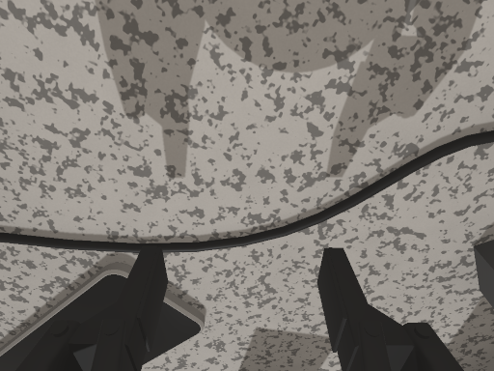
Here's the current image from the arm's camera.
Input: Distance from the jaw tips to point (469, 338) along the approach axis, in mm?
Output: 31 mm
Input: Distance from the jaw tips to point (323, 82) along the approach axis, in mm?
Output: 36 mm
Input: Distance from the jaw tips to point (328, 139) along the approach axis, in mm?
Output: 35 mm
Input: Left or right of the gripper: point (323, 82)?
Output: right
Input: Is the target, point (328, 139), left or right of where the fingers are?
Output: right
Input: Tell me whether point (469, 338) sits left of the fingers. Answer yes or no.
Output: no
